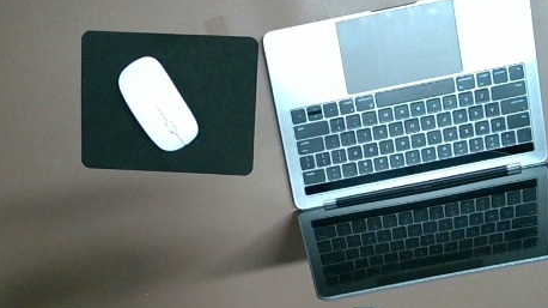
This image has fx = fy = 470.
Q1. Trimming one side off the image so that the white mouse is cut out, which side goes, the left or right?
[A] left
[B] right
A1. [A]

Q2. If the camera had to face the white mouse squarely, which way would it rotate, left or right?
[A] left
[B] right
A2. [A]

